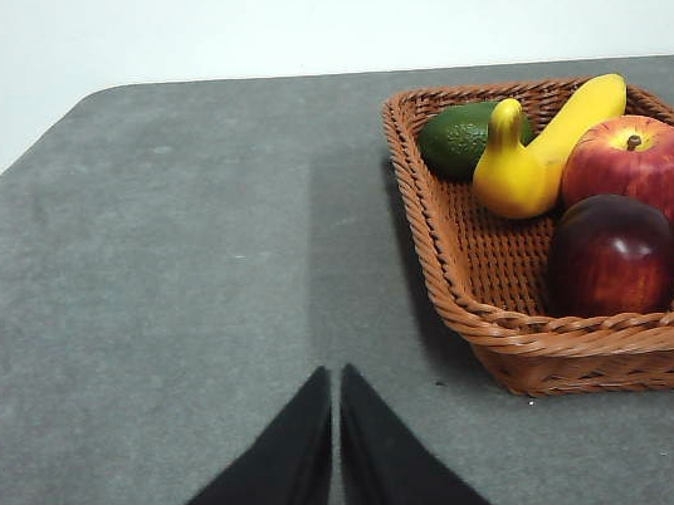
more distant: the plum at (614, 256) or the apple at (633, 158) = The apple
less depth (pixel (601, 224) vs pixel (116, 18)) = Pixel (601, 224)
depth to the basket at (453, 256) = 0.260 m
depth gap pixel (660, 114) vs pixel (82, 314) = 0.057 m
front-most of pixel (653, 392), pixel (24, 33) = Pixel (653, 392)
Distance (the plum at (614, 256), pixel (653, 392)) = 0.067 m
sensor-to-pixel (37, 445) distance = 0.256 m
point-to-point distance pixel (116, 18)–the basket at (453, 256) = 0.569 m
